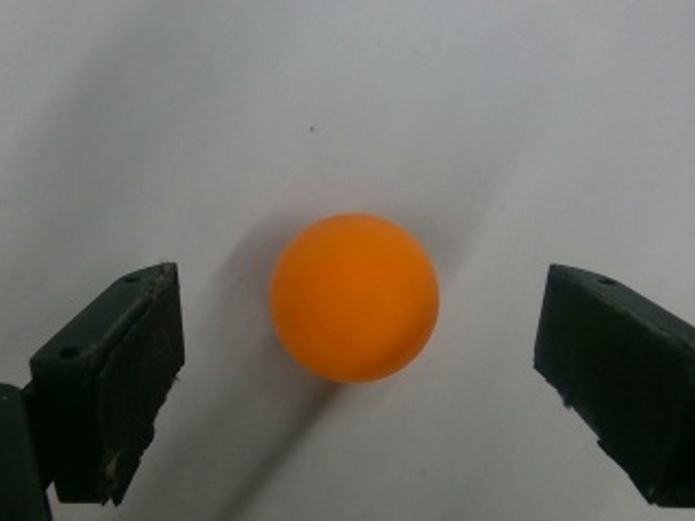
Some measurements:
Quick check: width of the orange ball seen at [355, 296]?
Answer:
Somewhere near 4.0cm.
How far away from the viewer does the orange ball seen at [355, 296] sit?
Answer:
Around 10.2cm.
